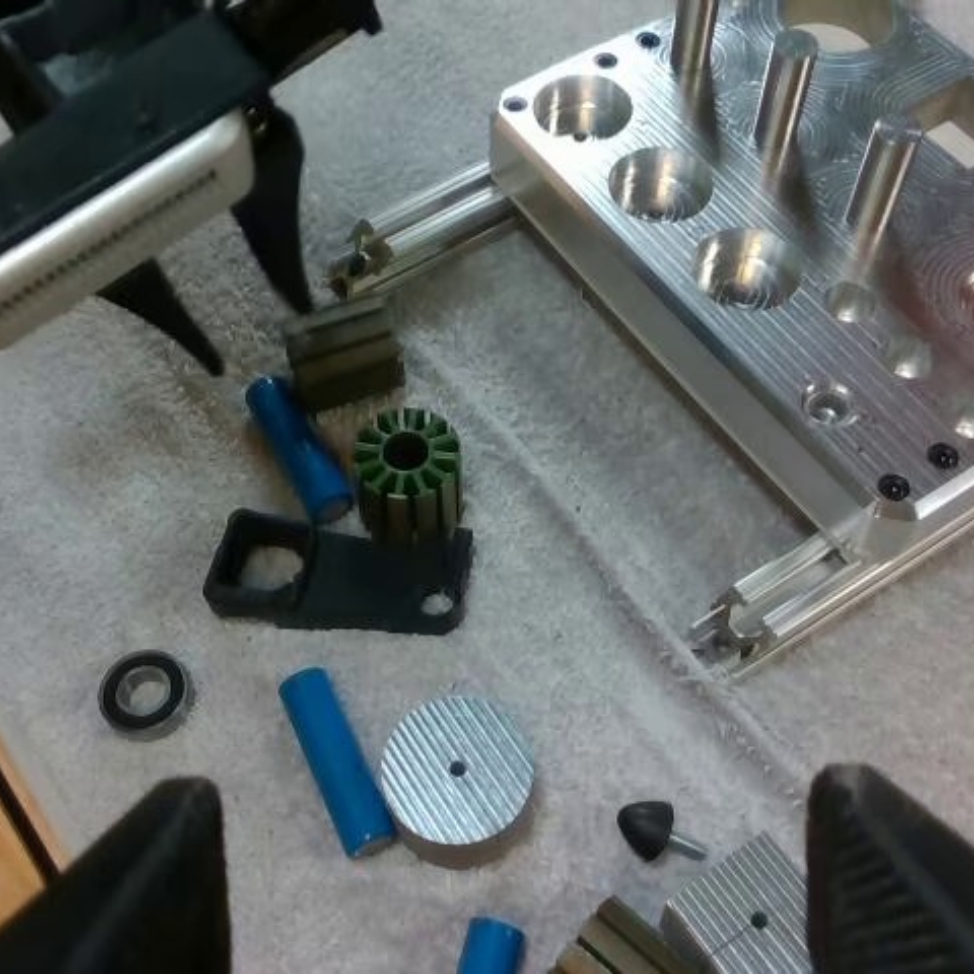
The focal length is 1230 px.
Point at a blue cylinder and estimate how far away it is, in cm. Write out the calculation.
Position in the image: (358, 810)
Edge pixels: (299, 672), (375, 851)
Span in the image = √((375 - 299)² + (851 - 672)²) = 194 px
Physical span ≈ 6.7 cm
Distance from the camera = focal length × physical span / span in the image = 1230 × 6.7 / 194 = 42.5 cm
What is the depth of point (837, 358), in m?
0.436
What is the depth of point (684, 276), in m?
0.459
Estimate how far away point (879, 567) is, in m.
0.433
